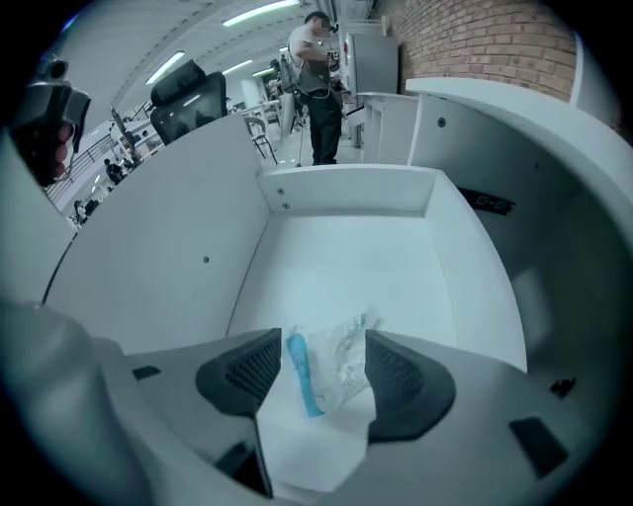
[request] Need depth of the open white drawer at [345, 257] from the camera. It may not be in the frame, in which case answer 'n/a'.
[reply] 20.3 centimeters
